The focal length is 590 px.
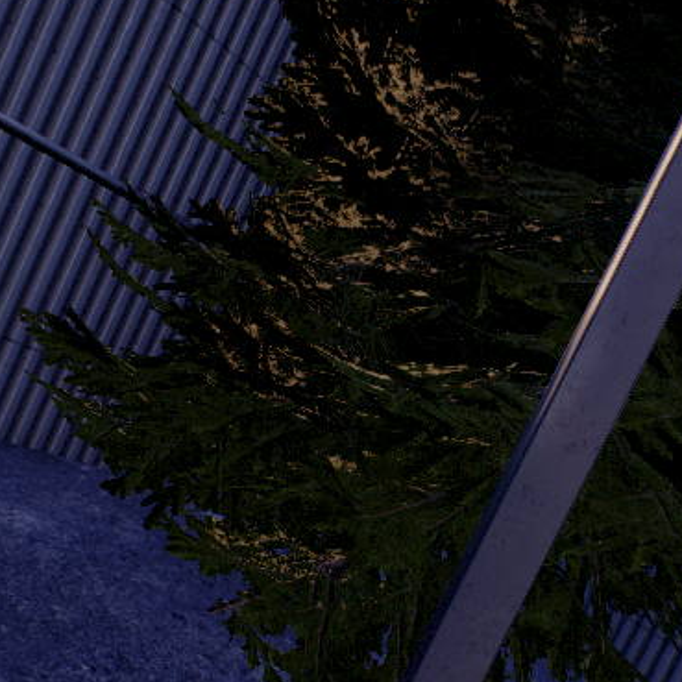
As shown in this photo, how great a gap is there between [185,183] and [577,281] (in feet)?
13.6

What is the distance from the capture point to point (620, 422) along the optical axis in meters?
2.88

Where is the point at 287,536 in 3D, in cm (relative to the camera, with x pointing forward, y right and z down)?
(368, -34, 129)

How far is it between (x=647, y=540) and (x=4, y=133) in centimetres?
616

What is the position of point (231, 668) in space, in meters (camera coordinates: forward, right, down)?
(3.55, -0.71, 2.13)

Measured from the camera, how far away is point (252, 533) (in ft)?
11.8

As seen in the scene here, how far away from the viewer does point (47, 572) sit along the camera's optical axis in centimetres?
374

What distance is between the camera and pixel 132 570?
4.31 m

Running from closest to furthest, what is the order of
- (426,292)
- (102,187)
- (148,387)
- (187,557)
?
1. (187,557)
2. (148,387)
3. (426,292)
4. (102,187)

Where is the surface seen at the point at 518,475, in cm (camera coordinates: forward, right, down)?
(158, 49, 38)

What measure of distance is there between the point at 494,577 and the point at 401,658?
6.63ft

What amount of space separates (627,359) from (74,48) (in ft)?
19.7

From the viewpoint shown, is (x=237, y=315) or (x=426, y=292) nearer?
(x=237, y=315)

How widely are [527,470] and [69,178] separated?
5.70 metres

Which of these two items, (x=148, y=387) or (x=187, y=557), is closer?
(x=187, y=557)

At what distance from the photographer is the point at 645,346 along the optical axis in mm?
1585

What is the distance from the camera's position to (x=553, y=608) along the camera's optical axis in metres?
4.17

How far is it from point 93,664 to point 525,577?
103 inches

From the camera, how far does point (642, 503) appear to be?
3.88 metres

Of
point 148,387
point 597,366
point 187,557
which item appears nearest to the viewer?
point 597,366

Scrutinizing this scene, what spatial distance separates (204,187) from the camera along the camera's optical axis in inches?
262

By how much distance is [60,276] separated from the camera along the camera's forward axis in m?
6.02

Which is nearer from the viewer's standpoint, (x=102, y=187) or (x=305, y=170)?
(x=305, y=170)
